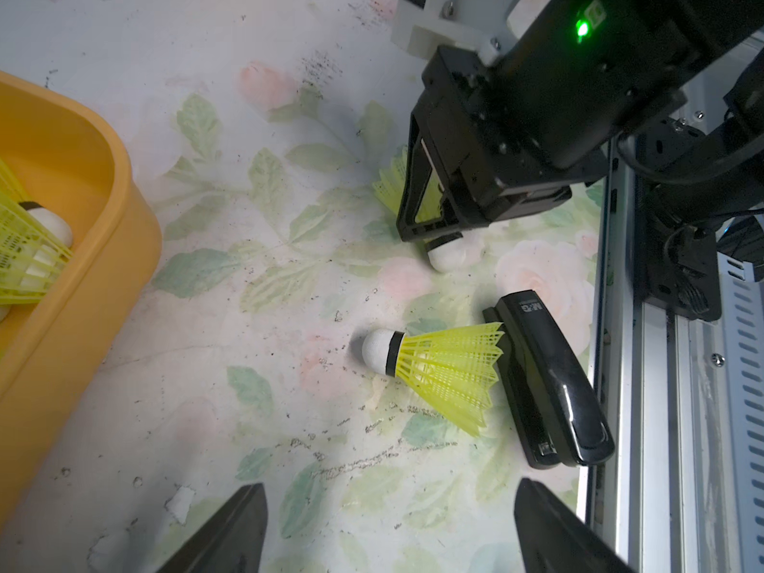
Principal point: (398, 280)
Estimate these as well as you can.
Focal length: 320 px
Query: Where in 3D space is the small black stapler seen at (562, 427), relative to the camera? Use the camera axes x right, y down, z forward and give the answer in cm.
Result: 9.5, 6.3, 17.8
Query: Camera-frame coordinates of the shuttlecock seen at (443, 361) (x right, y down, z forward), in cm?
Result: 3.0, 3.0, 18.1
